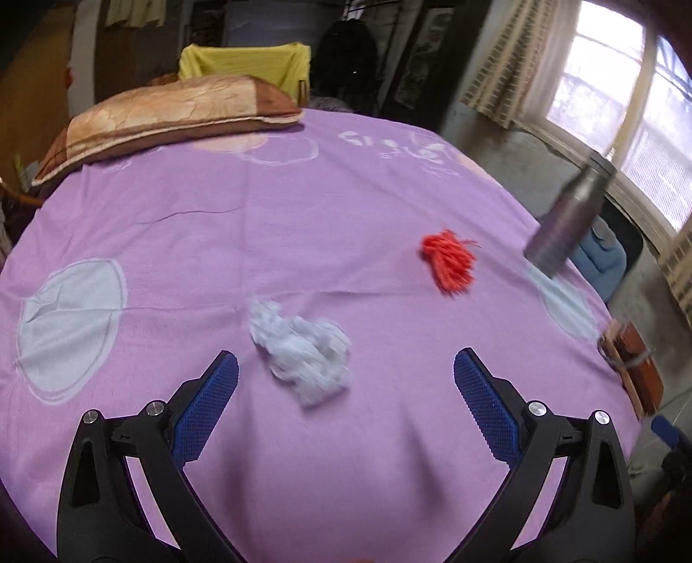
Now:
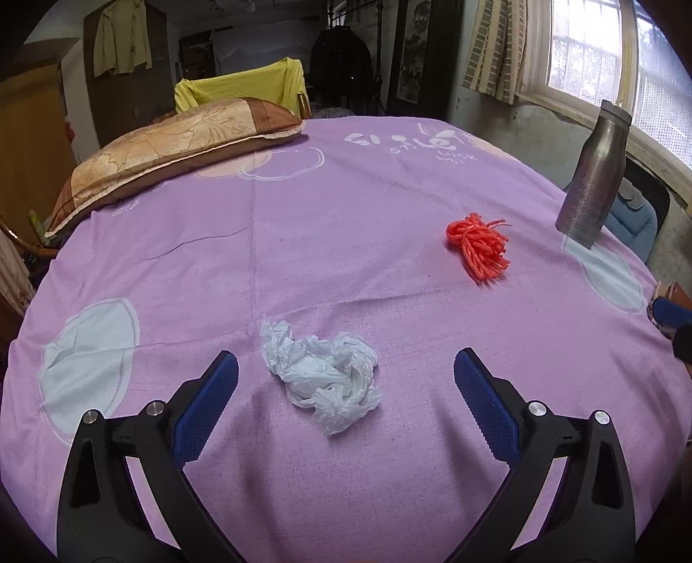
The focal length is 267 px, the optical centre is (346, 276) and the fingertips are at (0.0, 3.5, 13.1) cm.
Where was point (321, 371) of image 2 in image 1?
[304, 349]
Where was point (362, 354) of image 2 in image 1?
[338, 339]
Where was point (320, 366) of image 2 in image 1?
[304, 344]
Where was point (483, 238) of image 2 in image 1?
[453, 254]
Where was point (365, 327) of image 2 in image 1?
[340, 316]
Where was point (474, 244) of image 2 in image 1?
[445, 258]
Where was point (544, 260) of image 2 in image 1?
[506, 281]
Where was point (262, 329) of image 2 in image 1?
[251, 306]
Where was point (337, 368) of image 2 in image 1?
[317, 348]
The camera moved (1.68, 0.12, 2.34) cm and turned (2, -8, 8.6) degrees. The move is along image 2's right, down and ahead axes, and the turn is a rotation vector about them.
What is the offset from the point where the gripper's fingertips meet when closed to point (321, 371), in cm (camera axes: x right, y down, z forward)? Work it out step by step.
Same point in image 1: (304, 349)
Lens distortion: small
Without the rotation = (304, 349) rotated by (-2, 8, -8.6) degrees = (353, 361)
Shift in x = 353 − 321 = 32 px
Pixels from centre = 353 − 346 = 7 px
Depth = (focal length × move right − pixels from centre × move ahead) / shift = (267 × 1.68 − 7 × 2.34) / 32 = (448.56 − 16.38) / 32 = 432.18 / 32 = 13.5 cm
Right of the camera ≈ -1.3 cm
Down from the camera ≈ 5.1 cm
From the fingertips = (right, down, depth) − fingertips = (-1.3, 5.1, 13.5) − (0.0, 3.5, 13.1) = (-1.3, 1.6, 0.4) cm
If I closed now, would that point be between the fingertips? maybe
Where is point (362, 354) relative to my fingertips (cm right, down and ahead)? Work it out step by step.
Same point in image 1: (338, 339)
Lens distortion: small
Without the rotation = (338, 339) rotated by (-2, 8, -8.6) degrees = (386, 347)
Shift in x = 386 − 362 = 24 px
Pixels from centre = 386 − 346 = 40 px
Depth = (focal length × move right − pixels from centre × move ahead) / shift = (267 × 1.68 − 40 × 2.34) / 24 = (448.56 − 93.6) / 24 = 354.96 / 24 = 14.8 cm
Right of the camera ≈ 0.9 cm
Down from the camera ≈ 4.5 cm
From the fingertips = (right, down, depth) − fingertips = (0.9, 4.5, 14.8) − (0.0, 3.5, 13.1) = (0.9, 1.0, 1.7) cm
If I closed now, would that point be between the fingertips? maybe
